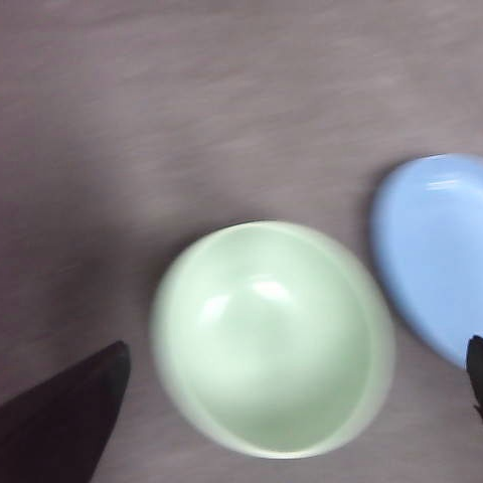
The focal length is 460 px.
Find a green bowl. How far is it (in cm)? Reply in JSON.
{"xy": [274, 344], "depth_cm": 30.6}
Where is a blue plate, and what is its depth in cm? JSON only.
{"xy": [477, 257], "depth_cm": 40.2}
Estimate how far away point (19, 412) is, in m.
0.086
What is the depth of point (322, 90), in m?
0.420
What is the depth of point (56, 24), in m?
0.350
